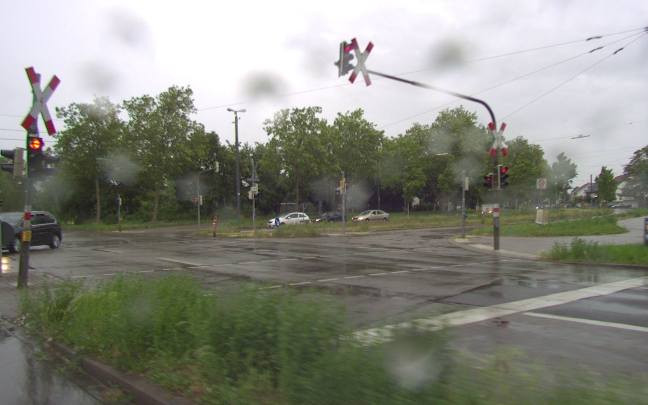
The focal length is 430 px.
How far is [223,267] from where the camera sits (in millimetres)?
11825

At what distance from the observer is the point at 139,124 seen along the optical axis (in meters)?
44.7

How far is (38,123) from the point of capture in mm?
8861

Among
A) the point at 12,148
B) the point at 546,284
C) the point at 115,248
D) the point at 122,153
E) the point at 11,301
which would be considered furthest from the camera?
the point at 122,153

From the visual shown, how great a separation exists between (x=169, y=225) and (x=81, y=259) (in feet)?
102

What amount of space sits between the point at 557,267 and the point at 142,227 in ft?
126

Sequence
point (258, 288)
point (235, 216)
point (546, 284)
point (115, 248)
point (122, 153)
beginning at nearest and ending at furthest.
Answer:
1. point (115, 248)
2. point (546, 284)
3. point (258, 288)
4. point (122, 153)
5. point (235, 216)

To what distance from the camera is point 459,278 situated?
919cm

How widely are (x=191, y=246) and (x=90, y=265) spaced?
21.2 feet

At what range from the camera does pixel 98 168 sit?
51527 mm

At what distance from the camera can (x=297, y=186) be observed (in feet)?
196

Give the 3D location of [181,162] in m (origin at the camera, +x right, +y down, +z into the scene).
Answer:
(-14.86, -4.02, 45.21)

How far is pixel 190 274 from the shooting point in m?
10.5

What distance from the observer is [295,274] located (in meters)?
10.2

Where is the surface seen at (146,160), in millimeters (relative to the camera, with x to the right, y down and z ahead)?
(-18179, -4194, 44689)

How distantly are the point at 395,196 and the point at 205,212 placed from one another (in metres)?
33.8

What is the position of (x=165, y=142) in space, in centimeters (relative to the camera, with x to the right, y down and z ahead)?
(-1703, -621, 4666)

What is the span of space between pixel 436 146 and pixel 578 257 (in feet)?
178

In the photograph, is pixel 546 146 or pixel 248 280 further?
pixel 546 146

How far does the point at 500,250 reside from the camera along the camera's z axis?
49.6 ft

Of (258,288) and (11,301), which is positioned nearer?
(11,301)

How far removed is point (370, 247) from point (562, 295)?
1007 centimetres

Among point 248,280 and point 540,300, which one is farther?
point 540,300
